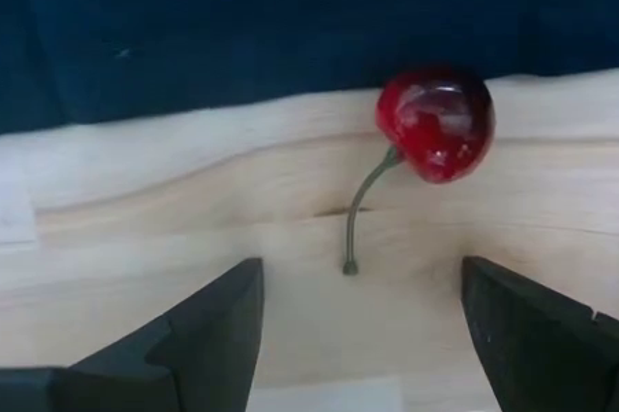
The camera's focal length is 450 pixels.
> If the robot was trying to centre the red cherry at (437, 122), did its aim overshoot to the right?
No
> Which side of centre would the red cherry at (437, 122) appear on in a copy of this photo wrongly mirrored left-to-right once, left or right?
Left
